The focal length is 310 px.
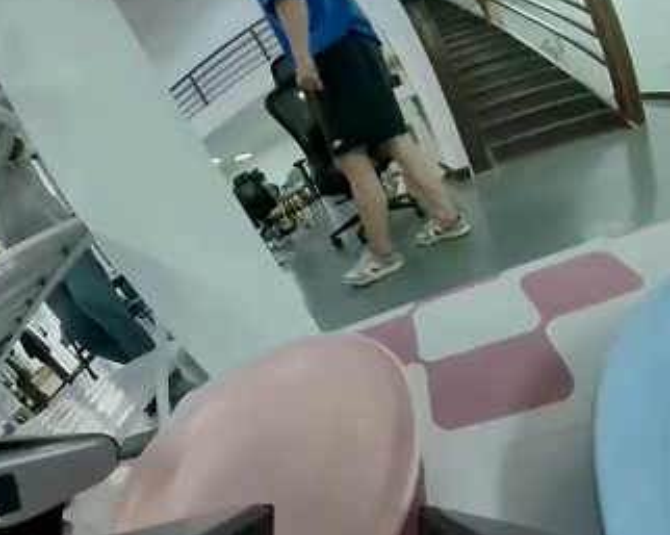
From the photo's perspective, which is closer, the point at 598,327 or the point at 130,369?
the point at 598,327

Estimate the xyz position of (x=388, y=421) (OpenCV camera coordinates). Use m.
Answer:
(0.029, 0.082, 0.154)

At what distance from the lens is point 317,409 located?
0.21 meters

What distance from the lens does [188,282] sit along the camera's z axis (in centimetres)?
62.1

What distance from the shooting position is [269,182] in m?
6.23

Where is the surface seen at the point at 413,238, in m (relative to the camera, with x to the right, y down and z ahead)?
(0.412, -0.163, 1.684)

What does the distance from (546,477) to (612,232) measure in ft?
3.97

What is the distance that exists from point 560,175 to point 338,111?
1236mm

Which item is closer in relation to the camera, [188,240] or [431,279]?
[188,240]

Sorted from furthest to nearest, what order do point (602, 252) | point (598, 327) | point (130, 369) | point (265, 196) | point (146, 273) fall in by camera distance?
point (265, 196), point (130, 369), point (146, 273), point (602, 252), point (598, 327)

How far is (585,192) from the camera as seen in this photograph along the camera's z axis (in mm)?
1245

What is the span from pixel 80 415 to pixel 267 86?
20.642 ft

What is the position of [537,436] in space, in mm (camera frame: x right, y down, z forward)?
(100, 77, 121)

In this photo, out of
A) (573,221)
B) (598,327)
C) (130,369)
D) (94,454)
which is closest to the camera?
(94,454)

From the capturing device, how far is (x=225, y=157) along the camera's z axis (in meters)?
6.24

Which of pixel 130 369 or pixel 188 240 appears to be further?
pixel 130 369

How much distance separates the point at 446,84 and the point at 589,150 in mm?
1027

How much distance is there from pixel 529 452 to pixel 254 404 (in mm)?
212

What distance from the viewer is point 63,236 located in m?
0.61

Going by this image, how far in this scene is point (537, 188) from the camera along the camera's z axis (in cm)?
153.1

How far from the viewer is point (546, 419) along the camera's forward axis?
0.414ft

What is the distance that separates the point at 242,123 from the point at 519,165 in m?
5.38

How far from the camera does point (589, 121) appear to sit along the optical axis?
6.744 feet
